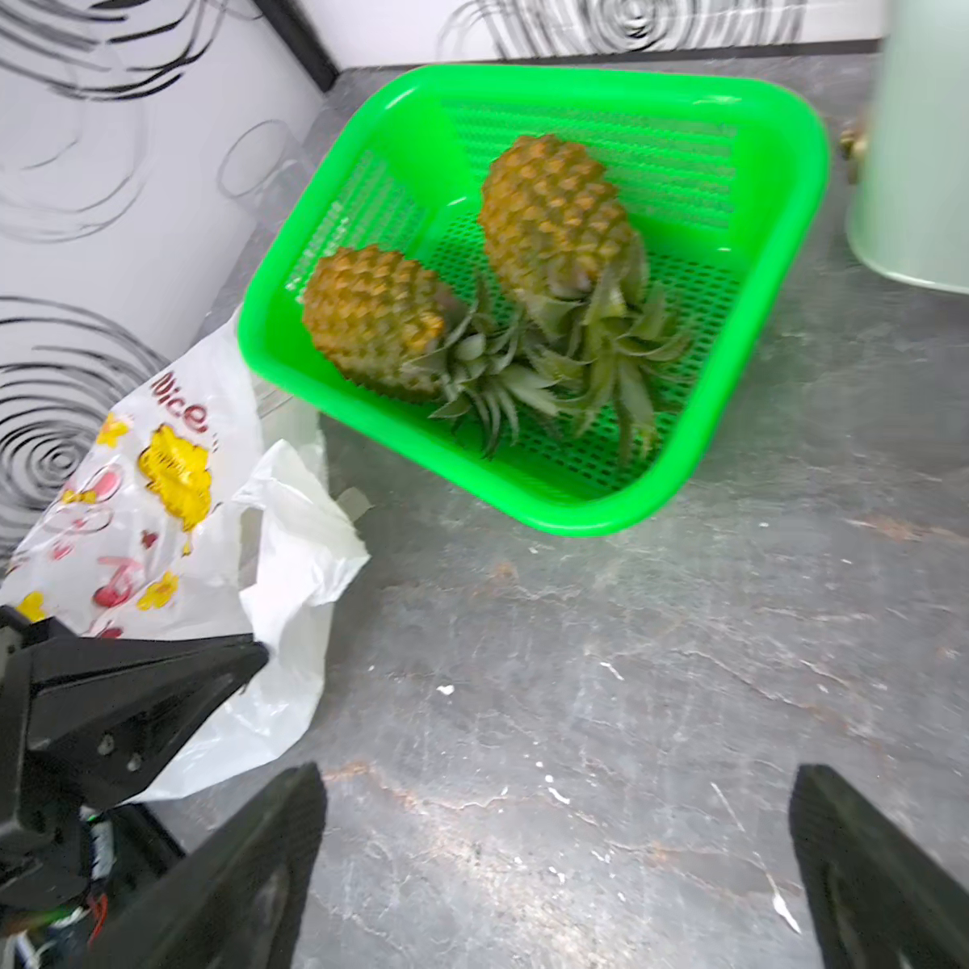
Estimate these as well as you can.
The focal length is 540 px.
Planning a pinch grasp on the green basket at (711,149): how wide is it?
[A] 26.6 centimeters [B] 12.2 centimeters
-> [A]
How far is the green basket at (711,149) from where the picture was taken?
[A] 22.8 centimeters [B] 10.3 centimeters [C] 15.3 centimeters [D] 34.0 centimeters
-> [D]
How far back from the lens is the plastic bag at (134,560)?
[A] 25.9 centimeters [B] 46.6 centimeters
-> [B]
